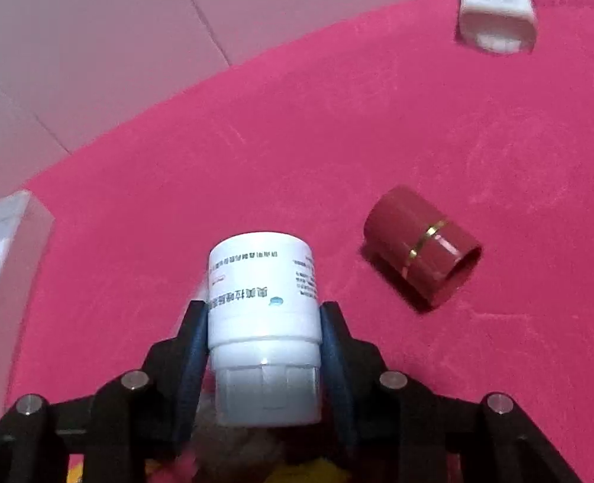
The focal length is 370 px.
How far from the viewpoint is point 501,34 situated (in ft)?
0.603

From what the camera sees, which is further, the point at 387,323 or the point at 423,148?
the point at 423,148

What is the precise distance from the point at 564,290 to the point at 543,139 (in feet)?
0.266

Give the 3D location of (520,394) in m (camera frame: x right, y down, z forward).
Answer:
(0.081, 0.056, 0.104)

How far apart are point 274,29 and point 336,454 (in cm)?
30.4

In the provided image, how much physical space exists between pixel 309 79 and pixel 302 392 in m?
0.213

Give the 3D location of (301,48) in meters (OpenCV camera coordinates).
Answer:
(0.006, -0.157, 0.268)

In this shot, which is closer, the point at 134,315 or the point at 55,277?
the point at 134,315

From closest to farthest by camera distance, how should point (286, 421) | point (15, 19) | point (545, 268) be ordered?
1. point (286, 421)
2. point (545, 268)
3. point (15, 19)

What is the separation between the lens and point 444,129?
17.6 cm

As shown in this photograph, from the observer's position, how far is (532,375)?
105 mm

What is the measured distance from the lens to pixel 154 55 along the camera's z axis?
0.267 meters

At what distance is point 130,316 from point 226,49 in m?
0.233

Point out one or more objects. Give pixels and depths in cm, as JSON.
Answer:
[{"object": "dark red cap", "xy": [422, 256], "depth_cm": 11.8}, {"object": "white bottle", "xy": [261, 325], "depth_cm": 9.7}, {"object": "red tablecloth", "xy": [533, 266], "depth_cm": 12.5}]

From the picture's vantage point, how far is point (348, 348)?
0.095 m

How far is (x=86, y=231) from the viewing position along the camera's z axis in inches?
9.32

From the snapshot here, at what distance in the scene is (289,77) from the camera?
0.814 feet

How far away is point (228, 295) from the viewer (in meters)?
0.103
